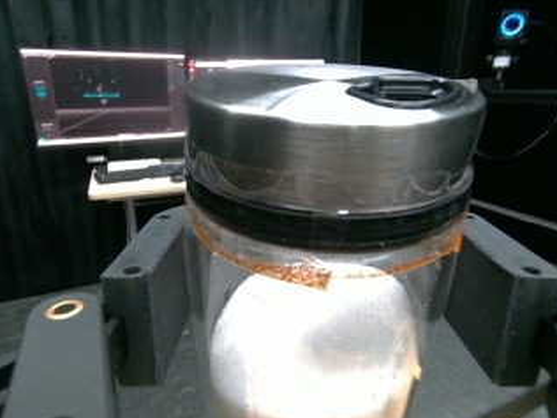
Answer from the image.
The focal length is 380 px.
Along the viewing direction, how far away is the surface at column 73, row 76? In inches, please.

63.0

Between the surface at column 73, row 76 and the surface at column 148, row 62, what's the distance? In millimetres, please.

331

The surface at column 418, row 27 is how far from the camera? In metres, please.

1.531

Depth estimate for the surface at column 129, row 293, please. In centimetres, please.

7.0

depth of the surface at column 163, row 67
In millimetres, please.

1783

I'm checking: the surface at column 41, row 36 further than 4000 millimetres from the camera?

Nope.

